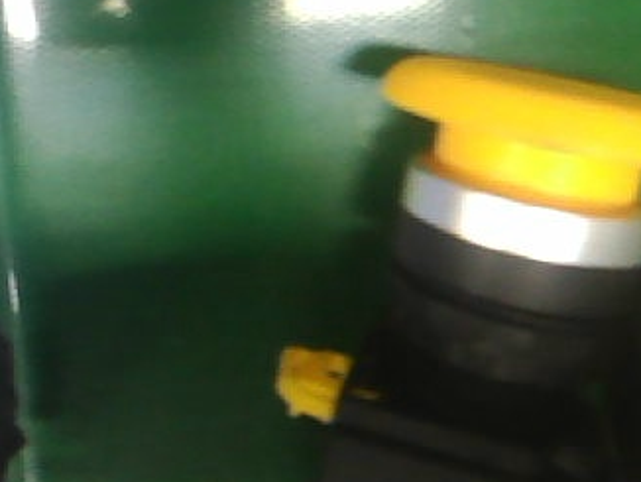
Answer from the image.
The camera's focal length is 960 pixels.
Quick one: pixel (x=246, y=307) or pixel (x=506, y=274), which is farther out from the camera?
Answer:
As for pixel (x=506, y=274) and pixel (x=246, y=307), the farther away is pixel (x=246, y=307).
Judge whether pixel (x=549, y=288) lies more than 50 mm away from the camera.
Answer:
Yes
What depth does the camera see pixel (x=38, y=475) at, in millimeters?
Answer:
The range from the camera to pixel (x=38, y=475) is 144 mm.
